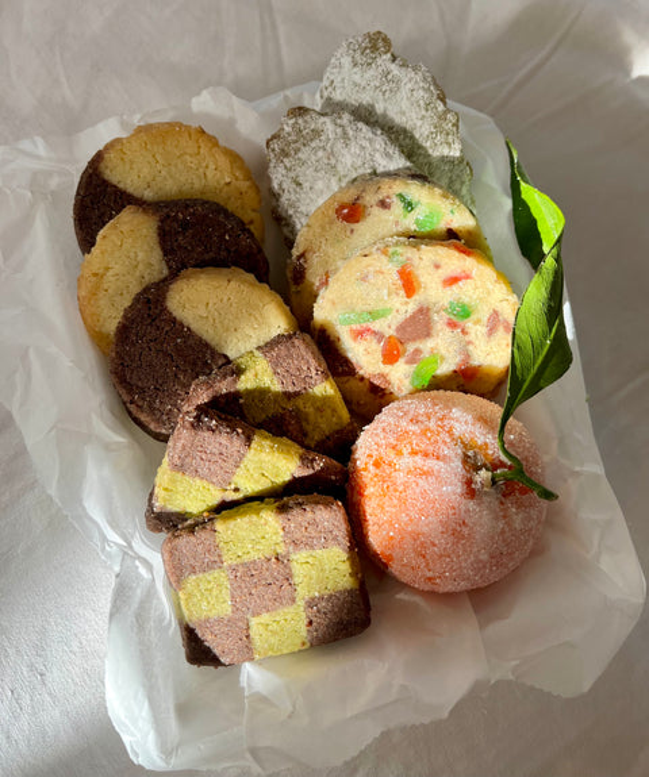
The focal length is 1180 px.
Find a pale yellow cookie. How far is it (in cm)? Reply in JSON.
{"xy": [415, 322], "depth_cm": 31.2}
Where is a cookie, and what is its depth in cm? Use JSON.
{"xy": [265, 580], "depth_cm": 29.2}
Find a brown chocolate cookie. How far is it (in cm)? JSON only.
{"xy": [158, 256], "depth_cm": 32.1}
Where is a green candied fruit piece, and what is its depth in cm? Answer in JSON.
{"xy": [363, 316], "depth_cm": 31.0}
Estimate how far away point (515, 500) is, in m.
0.292
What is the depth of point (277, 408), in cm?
30.4
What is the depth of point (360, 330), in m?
0.312
